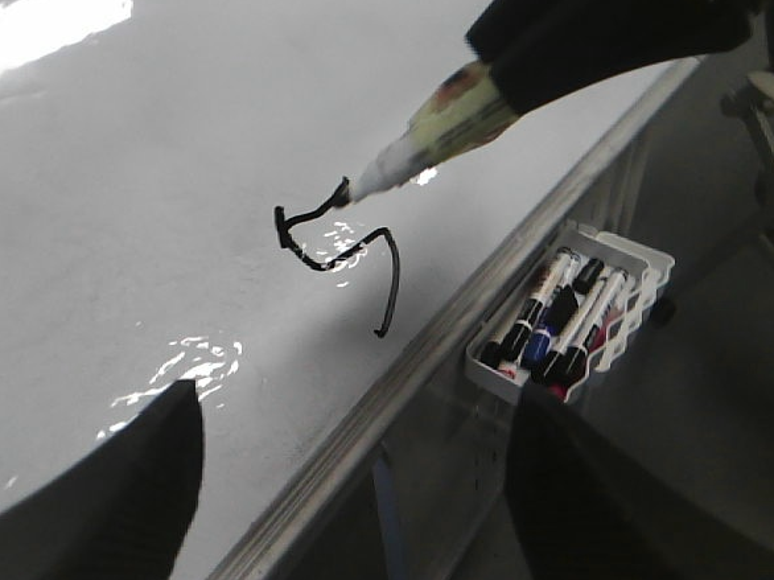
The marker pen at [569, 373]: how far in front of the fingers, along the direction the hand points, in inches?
about 13.2 inches
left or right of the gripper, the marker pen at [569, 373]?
right
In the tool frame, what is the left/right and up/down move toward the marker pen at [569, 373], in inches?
right 6.6 inches, down 7.8 inches
